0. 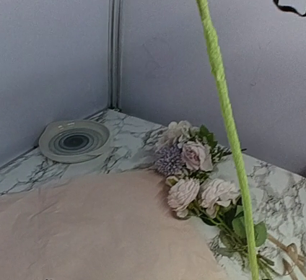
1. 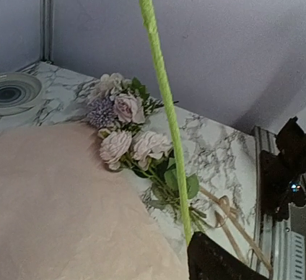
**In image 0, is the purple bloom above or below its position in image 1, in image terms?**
Below

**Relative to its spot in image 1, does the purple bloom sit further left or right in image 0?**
Right

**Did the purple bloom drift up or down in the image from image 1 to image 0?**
Down

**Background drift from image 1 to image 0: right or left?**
Right

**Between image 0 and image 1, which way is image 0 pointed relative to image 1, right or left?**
Left

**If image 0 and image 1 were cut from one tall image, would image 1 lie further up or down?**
Down

